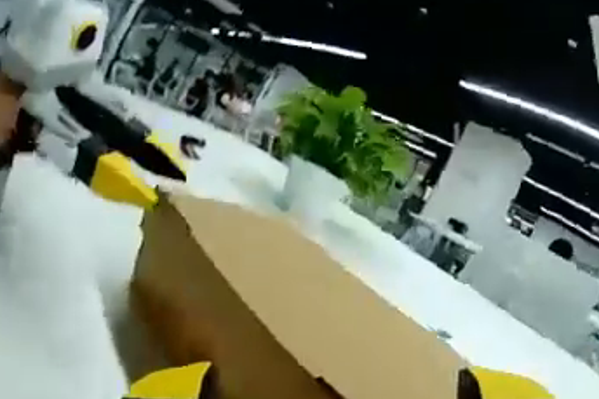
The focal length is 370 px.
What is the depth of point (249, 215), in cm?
35.5
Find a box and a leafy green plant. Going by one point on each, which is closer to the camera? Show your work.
Box: at (335, 385), depth: about 15.1 cm
Leafy green plant: at (329, 129), depth: about 80.7 cm
Depths: 15.1 < 80.7
Closer: box
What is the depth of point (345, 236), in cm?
104.5
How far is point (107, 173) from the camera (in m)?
0.199
